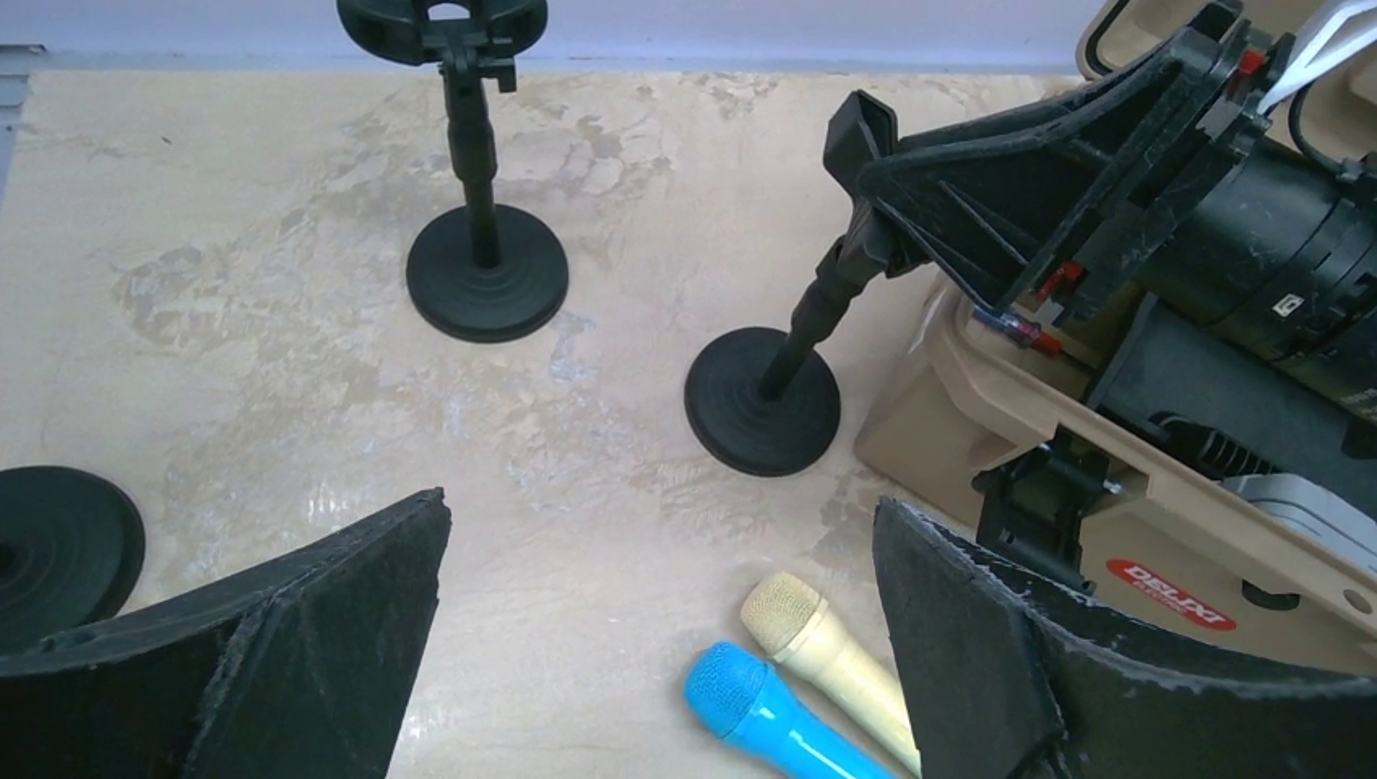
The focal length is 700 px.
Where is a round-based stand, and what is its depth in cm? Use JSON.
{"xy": [767, 437], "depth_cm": 46.7}
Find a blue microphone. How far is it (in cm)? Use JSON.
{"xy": [738, 697], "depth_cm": 36.8}
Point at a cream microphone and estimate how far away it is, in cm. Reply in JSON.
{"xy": [806, 640], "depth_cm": 38.6}
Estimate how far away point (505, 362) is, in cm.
47.0
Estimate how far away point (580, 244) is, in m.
0.521
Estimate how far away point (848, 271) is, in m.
0.319
